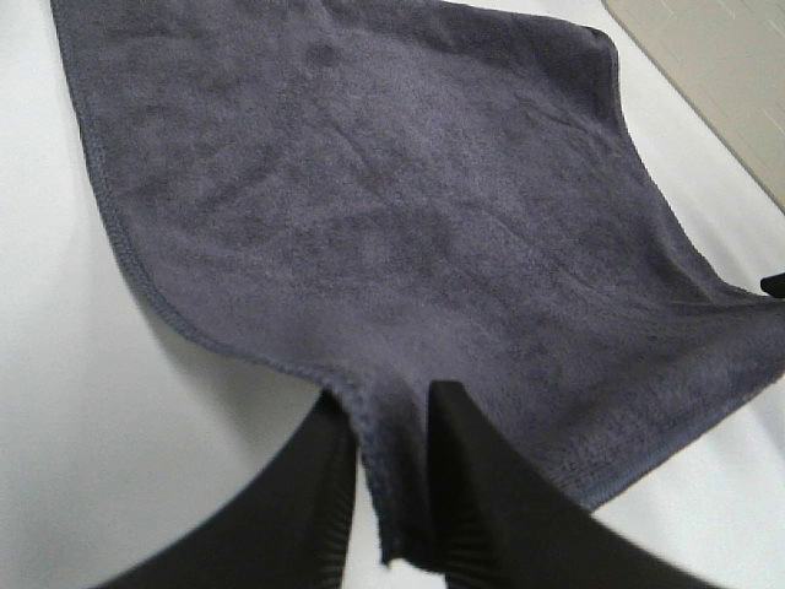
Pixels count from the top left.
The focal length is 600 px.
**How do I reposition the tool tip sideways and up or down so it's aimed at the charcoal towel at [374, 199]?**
left: 0.2 in and up: 0.1 in

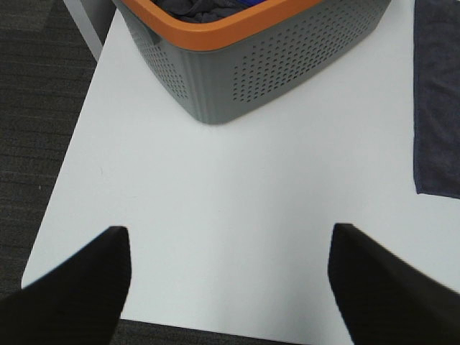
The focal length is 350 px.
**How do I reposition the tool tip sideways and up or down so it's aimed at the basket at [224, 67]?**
left: 0.0 in and up: 1.1 in

